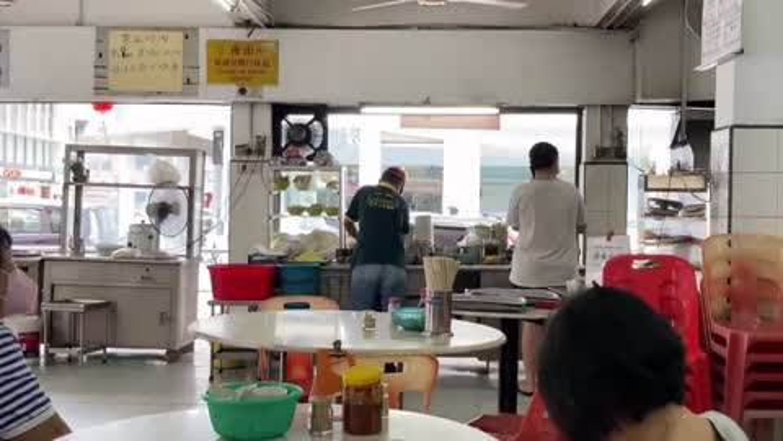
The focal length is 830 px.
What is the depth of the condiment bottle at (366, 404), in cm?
188.2
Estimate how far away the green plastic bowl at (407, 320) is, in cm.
310.5
